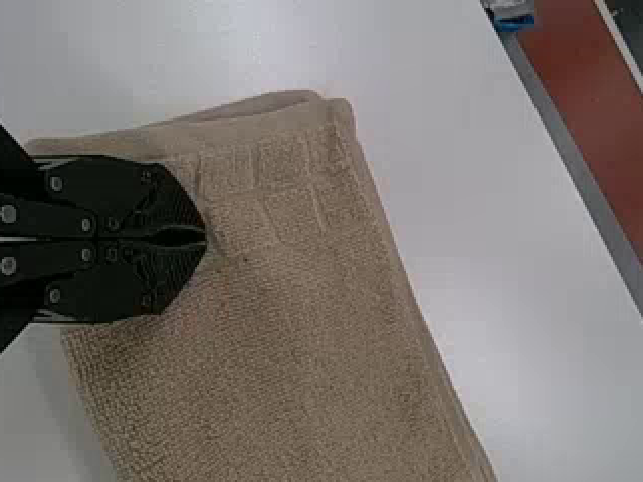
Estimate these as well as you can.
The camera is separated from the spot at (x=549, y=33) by 1.8 m.
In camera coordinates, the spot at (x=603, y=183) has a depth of 1.8 m.
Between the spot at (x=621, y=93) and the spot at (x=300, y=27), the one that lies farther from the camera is the spot at (x=621, y=93).
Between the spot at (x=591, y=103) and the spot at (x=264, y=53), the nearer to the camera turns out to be the spot at (x=264, y=53).
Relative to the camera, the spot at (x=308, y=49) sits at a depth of 0.4 m.
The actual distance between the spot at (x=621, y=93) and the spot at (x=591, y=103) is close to 0.3 m.
